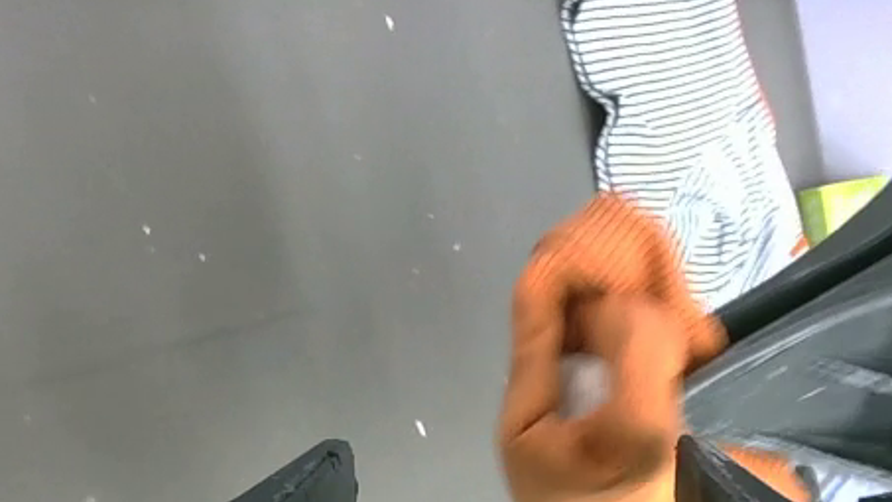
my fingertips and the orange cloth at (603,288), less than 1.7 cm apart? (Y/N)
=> N
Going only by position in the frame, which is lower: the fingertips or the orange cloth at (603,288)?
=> the fingertips
